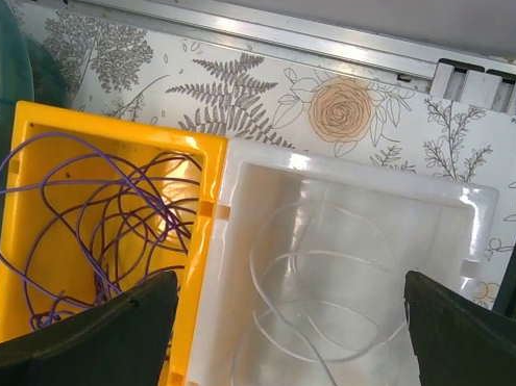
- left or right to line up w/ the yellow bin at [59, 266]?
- Left
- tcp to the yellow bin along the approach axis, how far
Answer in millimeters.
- Roughly 61mm
